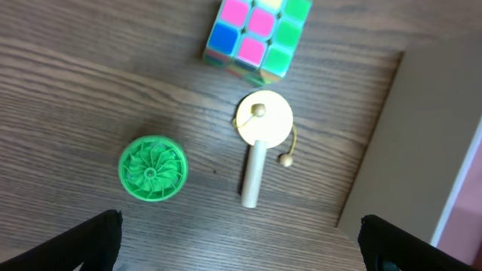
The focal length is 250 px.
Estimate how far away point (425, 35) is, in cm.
24.3
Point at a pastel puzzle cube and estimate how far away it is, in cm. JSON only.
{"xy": [257, 36], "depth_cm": 15.6}
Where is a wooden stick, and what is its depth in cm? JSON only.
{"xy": [262, 128], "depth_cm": 21.1}
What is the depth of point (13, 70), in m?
0.182
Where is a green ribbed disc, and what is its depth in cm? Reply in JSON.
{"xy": [153, 168], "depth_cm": 17.7}
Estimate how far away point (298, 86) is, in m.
0.225
